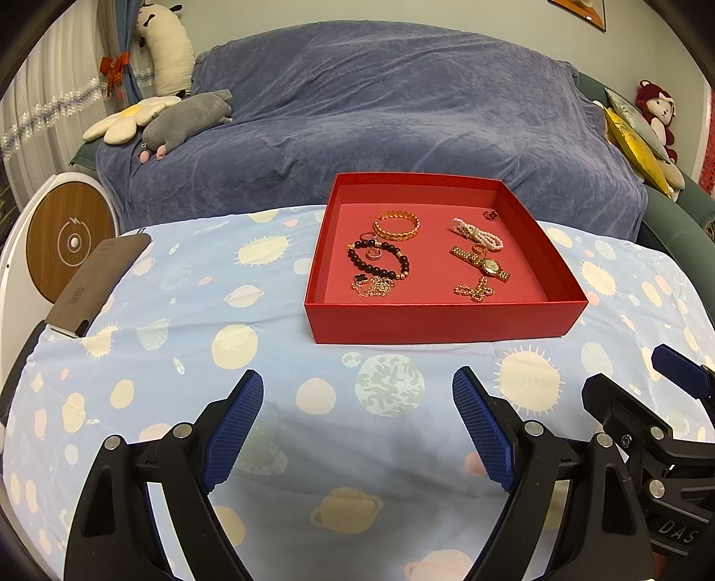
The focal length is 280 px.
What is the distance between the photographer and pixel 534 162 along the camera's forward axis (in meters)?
0.652

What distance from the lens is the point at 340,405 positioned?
0.623 ft

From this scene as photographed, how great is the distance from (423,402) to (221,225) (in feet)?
1.125

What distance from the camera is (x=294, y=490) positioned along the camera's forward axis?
14.6 centimetres

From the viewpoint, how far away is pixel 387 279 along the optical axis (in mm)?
274

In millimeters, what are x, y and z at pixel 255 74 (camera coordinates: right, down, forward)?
(-498, -1085, 927)

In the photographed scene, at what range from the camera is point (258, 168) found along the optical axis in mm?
717

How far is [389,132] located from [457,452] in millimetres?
782

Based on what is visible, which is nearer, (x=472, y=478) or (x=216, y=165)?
(x=472, y=478)

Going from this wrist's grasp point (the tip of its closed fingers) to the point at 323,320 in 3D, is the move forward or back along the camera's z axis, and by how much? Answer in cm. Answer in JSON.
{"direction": "forward", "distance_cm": 7.1}

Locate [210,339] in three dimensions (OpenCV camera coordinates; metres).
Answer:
(-0.137, 0.036, 0.228)

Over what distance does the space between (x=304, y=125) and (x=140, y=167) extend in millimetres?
672

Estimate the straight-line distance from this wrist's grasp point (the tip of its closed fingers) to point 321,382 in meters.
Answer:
0.082

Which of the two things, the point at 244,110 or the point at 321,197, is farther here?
the point at 244,110

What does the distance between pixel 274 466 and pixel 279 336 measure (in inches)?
4.34

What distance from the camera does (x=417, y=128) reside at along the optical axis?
0.693 m

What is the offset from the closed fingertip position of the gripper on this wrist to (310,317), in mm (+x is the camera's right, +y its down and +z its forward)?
(-35, -22, 70)

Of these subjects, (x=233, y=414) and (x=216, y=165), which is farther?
(x=216, y=165)

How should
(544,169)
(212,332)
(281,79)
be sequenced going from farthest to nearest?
(281,79) → (544,169) → (212,332)

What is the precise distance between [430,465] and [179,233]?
1.457 feet

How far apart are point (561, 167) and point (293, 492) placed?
1018 mm

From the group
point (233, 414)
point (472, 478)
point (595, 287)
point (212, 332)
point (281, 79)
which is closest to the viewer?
point (233, 414)

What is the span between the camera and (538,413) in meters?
0.173

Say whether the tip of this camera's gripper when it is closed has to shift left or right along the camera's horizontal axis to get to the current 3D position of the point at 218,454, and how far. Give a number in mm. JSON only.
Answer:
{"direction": "left", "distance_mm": 43}

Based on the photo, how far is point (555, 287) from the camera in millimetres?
231

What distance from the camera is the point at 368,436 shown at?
0.173 m

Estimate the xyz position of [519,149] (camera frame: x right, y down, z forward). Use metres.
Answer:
(0.505, -0.474, 0.670)
